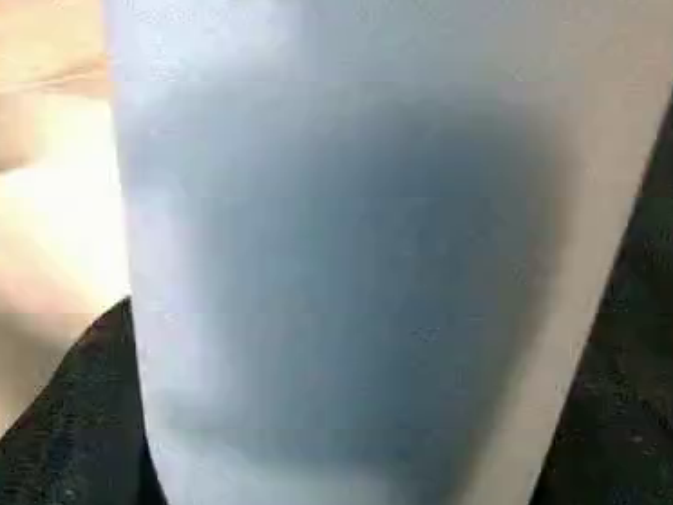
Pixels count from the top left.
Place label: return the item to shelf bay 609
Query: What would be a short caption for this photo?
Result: Blurry pale, tapered surface up close
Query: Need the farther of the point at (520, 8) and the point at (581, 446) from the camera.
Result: The point at (581, 446).
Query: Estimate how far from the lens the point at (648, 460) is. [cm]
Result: 7.1 centimetres.
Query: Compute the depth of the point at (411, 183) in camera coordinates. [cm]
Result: 5.1 centimetres.
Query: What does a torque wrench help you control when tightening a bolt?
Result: It helps you control how much turning force is applied to the bolt.
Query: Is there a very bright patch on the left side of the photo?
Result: Yes, the left side has a very bright, washed-out patch.
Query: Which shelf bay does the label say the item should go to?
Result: Bay 609
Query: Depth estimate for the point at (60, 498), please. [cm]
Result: 6.1 centimetres.
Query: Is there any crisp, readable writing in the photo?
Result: No, there is no readable writing to be seen.
